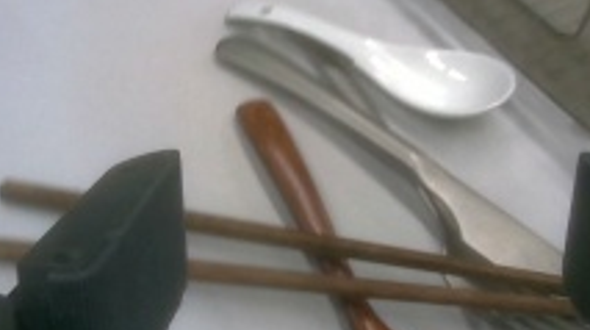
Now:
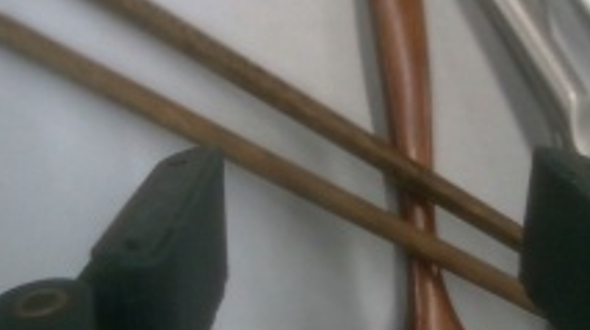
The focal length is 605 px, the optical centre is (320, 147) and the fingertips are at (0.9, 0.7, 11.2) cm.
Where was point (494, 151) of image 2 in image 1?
[379, 214]
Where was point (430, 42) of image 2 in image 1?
[306, 159]
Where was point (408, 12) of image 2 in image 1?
[284, 146]
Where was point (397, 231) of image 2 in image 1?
[325, 283]
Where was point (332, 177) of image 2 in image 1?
[262, 264]
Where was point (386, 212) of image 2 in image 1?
[311, 274]
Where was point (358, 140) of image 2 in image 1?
[275, 234]
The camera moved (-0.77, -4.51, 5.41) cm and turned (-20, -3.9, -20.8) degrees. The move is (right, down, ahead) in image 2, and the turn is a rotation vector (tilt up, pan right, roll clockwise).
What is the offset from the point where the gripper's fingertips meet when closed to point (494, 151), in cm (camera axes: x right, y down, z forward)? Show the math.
Same point in image 1: (379, 214)
Lens distortion: small
With the camera's turn undone = (379, 214) rotated by (20, 3.9, 20.8) degrees = (432, 29)
Shift in y = 29 - 151 = -122 px
Pixels from centre = 29 - 147 = -118 px
Depth = (focal length · move down - pixels from centre · move ahead) / shift = (605 · (-4.51) - (-118) · 5.41) / (-122) = (-2728.55 - (-638.38)) / (-122) = -2090.17 / (-122) = 17.1 cm
Right of the camera = (x - centre x) · depth / focal length = (494 - 320) · 17.1 / 605 = 4.9 cm
Down from the camera = (y - centre y) · depth / focal length = (151 - 147) · 17.1 / 605 = 0.1 cm
From the fingertips = (right, down, depth) - fingertips = (4.9, 0.1, 17.1) - (0.9, 0.7, 11.2) = (4.0, -0.6, 5.9) cm
Would the fingertips close on that exact spot? no
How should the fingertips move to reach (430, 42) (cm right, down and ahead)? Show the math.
Same point in image 1: (306, 159)
Lens distortion: small
With the camera's turn undone = (306, 159) rotated by (20, 3.9, 20.8) degrees = (383, -53)
Shift in y = -53 - 42 = -95 px
Pixels from centre = -53 - 147 = -200 px
Depth = (focal length · move down - pixels from centre · move ahead) / shift = (605 · (-4.51) - (-200) · 5.41) / (-95) = (-2728.55 - (-1082)) / (-95) = -1646.55 / (-95) = 17.3 cm
Right of the camera = (x - centre x) · depth / focal length = (430 - 320) · 17.3 / 605 = 3.1 cm
Down from the camera = (y - centre y) · depth / focal length = (42 - 147) · 17.3 / 605 = -3.0 cm
From the fingertips = (right, down, depth) - fingertips = (3.1, -3.0, 17.3) - (0.9, 0.7, 11.2) = (2.2, -3.7, 6.1) cm
Would the fingertips close on that exact spot? no
